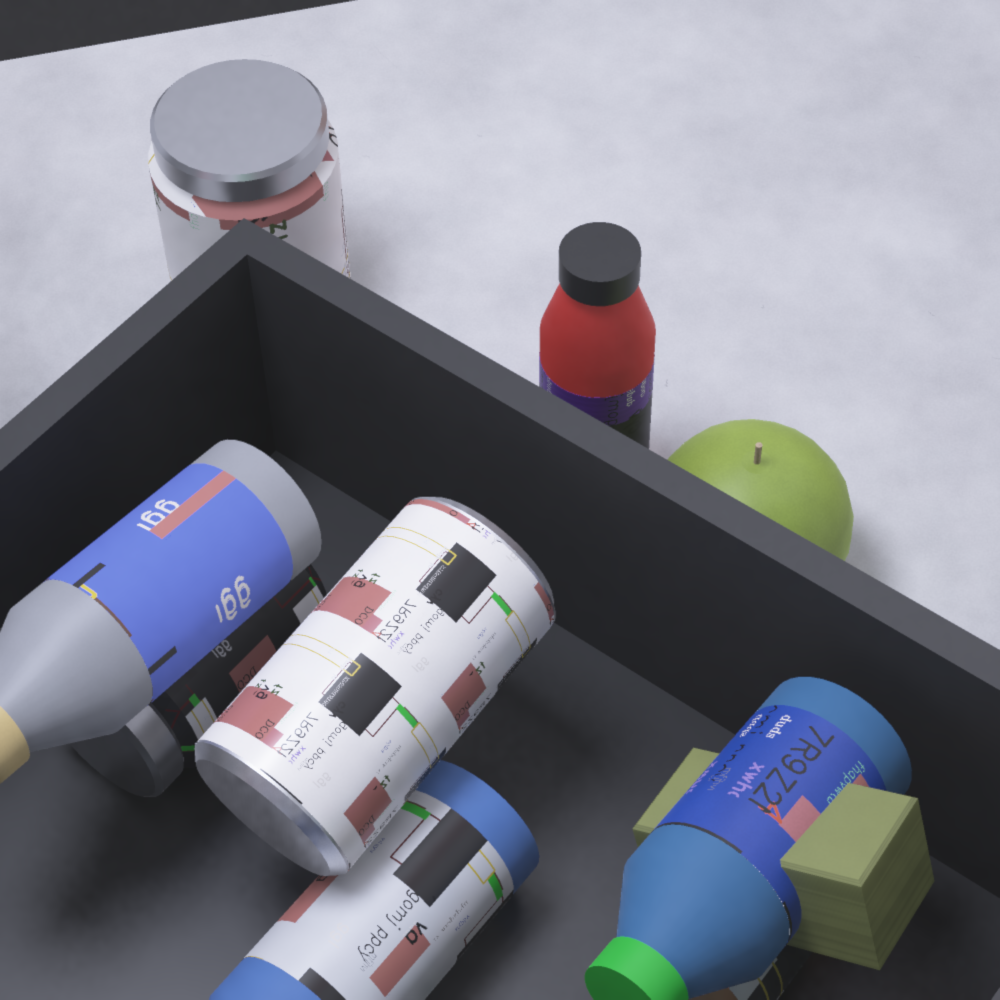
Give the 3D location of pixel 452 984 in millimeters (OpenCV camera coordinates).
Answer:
(-17, 169, 796)

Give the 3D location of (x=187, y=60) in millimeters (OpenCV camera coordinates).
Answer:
(-150, -212, 1096)

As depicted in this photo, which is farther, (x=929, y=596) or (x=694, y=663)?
(x=929, y=596)

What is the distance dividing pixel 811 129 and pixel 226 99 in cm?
29.3

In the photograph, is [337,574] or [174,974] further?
[337,574]

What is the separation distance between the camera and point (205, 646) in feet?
2.535

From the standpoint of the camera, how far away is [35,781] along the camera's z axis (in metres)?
0.848

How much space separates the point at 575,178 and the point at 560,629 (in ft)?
0.827

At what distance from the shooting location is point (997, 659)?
0.736 meters

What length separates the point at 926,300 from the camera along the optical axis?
0.994 metres

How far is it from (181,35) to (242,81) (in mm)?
199

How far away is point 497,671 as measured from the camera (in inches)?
30.34

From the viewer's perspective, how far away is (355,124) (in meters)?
1.067

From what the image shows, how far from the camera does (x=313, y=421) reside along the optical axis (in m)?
0.905

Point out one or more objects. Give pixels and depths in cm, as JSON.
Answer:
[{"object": "can", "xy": [377, 684], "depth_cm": 74.4}]

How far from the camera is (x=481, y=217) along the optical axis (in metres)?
1.028

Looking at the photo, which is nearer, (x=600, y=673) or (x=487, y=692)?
(x=487, y=692)

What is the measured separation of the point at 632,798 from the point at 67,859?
0.681ft
